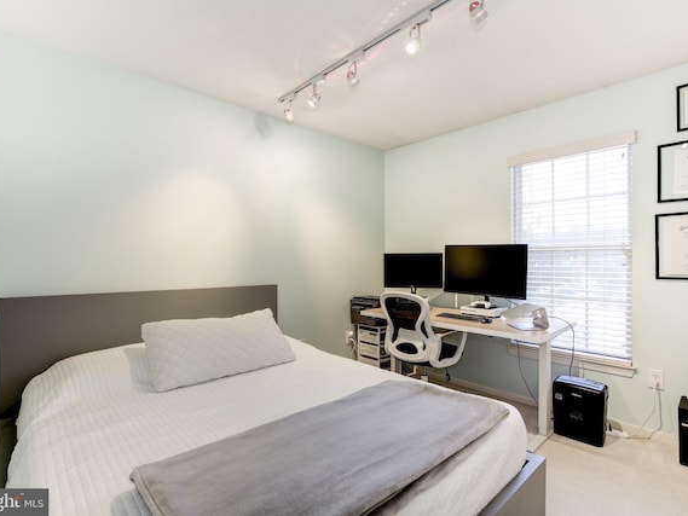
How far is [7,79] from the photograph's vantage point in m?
1.97

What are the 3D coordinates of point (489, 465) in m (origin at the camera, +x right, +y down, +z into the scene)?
(0.51, 0.72, 1.21)

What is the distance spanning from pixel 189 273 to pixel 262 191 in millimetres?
910

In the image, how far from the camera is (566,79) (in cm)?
238

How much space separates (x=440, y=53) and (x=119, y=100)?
2047 mm

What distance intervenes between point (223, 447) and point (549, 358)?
7.13 feet

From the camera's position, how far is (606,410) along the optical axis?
7.56ft

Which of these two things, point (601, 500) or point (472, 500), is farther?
point (601, 500)

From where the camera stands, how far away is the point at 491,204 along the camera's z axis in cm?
314

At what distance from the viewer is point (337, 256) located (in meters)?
3.56

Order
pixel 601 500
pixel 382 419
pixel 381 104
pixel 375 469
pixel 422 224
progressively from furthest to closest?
1. pixel 422 224
2. pixel 381 104
3. pixel 601 500
4. pixel 382 419
5. pixel 375 469

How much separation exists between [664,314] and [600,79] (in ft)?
5.43

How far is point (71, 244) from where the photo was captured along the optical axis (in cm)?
215

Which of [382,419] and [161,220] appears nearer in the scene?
[382,419]

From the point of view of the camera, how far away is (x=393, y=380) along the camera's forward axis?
1841mm

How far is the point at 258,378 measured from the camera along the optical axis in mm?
1930

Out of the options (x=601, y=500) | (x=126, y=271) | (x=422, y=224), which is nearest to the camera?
(x=601, y=500)

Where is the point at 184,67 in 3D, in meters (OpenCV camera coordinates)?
(-1.03, -1.23, 2.29)

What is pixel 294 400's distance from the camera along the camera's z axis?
1.63m

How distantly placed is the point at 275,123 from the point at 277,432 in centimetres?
258

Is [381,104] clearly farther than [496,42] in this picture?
Yes

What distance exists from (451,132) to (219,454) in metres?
3.29

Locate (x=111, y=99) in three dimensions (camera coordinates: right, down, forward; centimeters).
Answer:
(-148, -101, 227)
